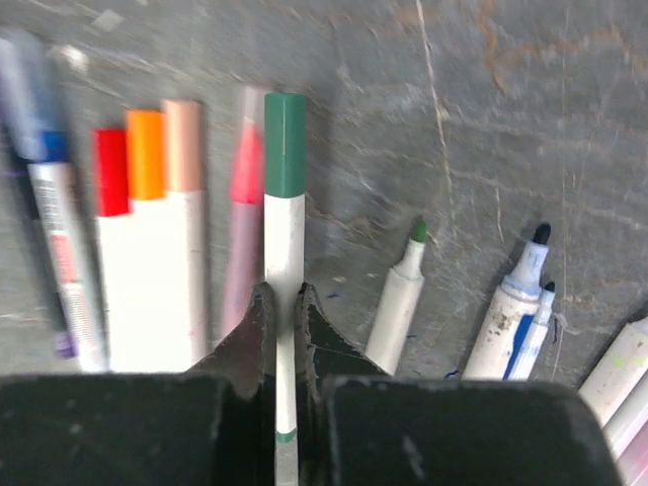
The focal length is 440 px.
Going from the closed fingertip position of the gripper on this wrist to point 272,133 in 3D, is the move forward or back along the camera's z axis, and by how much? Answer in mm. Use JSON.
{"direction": "back", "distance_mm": 21}

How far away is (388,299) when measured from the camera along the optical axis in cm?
16.3

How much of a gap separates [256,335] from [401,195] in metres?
0.083

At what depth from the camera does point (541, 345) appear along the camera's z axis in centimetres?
16.7

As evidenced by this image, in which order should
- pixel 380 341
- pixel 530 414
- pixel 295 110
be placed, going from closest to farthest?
pixel 530 414
pixel 295 110
pixel 380 341

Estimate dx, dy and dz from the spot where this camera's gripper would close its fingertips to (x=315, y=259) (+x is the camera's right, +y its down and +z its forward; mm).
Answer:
(9, -11, 16)

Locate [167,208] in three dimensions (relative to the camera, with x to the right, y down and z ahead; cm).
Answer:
(-5.5, -1.2, 14.9)

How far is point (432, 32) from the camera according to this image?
0.142m

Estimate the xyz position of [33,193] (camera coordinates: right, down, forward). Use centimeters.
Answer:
(-10.8, -1.8, 15.4)

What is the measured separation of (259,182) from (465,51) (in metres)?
0.080

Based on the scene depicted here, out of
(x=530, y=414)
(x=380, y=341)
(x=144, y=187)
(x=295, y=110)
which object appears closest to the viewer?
(x=530, y=414)

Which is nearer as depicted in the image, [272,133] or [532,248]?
[272,133]

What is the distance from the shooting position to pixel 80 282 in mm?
159

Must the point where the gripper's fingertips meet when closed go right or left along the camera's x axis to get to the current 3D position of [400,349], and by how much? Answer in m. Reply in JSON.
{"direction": "right", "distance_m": 0.041}

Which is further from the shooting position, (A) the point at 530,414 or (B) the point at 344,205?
(B) the point at 344,205

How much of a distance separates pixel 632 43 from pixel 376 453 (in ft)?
0.540

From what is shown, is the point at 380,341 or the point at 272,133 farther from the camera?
the point at 380,341

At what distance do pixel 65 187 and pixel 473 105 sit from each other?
0.476 ft

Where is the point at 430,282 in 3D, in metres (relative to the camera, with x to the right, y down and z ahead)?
(0.040, 0.015, 0.168)

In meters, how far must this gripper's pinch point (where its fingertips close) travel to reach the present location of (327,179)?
0.043

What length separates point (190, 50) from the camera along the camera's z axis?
14.4 centimetres

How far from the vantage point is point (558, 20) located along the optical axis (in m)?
0.141

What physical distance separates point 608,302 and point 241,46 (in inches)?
6.34

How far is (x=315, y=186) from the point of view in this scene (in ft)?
0.515

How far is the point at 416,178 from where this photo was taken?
6.15 inches

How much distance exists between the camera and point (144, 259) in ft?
0.509

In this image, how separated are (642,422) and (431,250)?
10.6 cm
